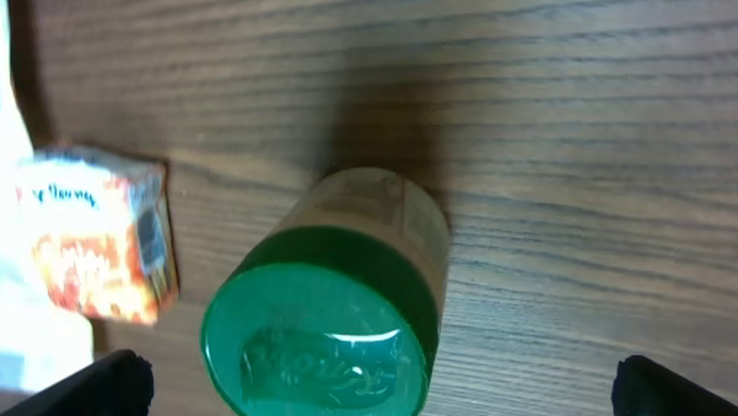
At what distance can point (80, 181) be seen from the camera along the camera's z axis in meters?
0.192

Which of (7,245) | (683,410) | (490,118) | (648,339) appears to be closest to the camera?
(683,410)

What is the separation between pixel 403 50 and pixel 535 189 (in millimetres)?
74

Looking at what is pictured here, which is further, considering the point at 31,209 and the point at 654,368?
the point at 31,209

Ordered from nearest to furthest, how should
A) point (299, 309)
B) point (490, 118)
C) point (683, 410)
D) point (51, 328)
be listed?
point (683, 410) → point (299, 309) → point (490, 118) → point (51, 328)

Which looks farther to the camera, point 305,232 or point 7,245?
point 7,245

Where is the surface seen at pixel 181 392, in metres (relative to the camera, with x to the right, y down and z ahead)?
(-0.105, 0.103, 0.269)

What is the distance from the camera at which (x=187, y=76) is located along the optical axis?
195 millimetres

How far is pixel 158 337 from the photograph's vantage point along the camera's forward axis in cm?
25.6

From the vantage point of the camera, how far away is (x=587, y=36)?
158 mm

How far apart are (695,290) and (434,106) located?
0.130 m

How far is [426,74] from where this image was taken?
0.175m

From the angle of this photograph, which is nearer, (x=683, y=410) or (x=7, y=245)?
(x=683, y=410)

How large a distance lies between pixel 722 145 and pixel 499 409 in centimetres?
15.2

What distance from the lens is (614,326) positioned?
19.8cm

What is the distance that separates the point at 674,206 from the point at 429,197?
0.094 m

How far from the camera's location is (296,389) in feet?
0.430

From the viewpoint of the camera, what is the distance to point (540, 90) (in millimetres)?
168

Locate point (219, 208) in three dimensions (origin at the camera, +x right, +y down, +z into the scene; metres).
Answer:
(-0.067, 0.000, 0.217)

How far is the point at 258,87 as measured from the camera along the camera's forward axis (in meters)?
0.191

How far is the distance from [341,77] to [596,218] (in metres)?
0.114

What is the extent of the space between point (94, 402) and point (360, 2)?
146 mm

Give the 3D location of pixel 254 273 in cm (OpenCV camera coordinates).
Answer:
(-2.9, 1.6, 12.0)
